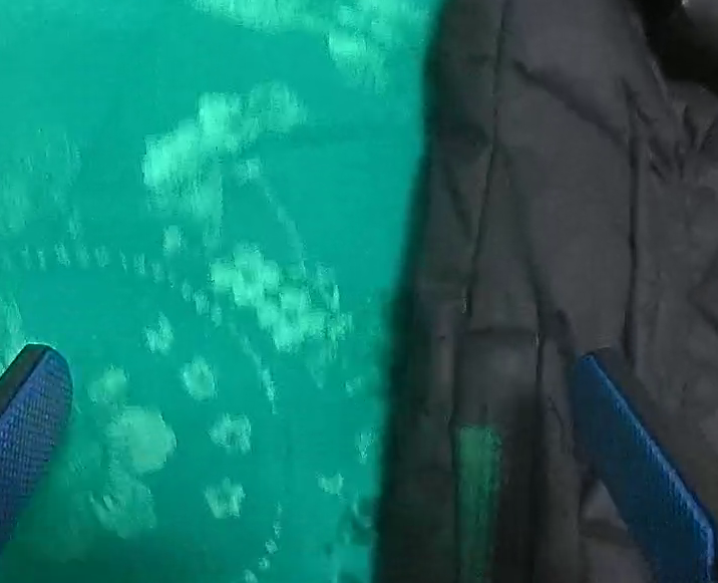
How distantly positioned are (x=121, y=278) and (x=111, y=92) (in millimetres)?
56

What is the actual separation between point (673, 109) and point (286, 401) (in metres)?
0.203

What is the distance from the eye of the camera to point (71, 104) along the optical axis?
0.151m

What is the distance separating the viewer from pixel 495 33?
0.624 feet

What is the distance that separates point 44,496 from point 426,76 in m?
0.180

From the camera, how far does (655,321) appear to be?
18.1 centimetres

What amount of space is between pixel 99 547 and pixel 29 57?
133mm

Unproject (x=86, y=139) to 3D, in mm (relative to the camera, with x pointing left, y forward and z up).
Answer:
(74, 151, 39)

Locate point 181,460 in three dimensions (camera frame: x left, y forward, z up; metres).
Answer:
(0.041, 0.139, -0.041)

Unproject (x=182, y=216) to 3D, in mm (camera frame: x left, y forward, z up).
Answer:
(47, 157, 19)

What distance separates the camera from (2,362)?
126mm

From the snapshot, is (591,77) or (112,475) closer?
(112,475)

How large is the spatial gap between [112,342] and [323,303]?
0.188 feet

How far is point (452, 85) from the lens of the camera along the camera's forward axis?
18.5 centimetres

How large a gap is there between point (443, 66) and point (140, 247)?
0.112 metres

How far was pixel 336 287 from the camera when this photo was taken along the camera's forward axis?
0.171 m

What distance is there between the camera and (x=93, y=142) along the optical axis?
15.2 centimetres

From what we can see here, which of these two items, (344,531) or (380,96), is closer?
(344,531)

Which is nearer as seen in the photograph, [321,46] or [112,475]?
[112,475]

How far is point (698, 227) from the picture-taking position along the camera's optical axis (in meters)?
0.204

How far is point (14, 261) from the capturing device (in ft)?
0.440
